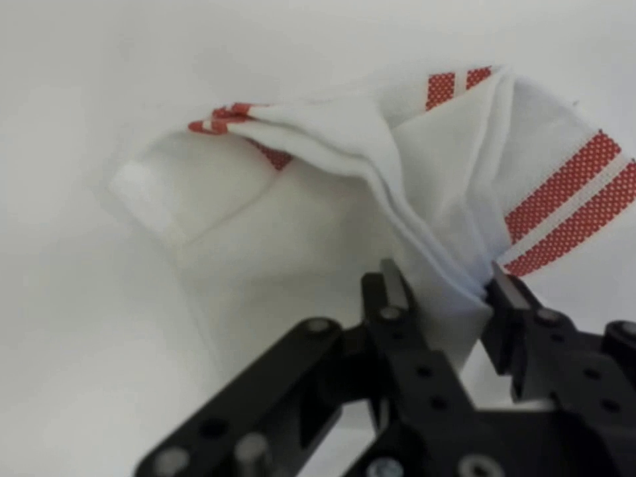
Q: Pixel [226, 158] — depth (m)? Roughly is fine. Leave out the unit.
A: 0.20
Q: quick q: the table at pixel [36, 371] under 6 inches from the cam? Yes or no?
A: no
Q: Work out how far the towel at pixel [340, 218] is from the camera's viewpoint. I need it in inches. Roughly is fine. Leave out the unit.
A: 7
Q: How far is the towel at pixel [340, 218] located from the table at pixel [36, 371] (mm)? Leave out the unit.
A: 216
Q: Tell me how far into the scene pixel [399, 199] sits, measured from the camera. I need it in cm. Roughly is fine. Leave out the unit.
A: 15
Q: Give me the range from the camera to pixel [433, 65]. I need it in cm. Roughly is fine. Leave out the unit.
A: 18
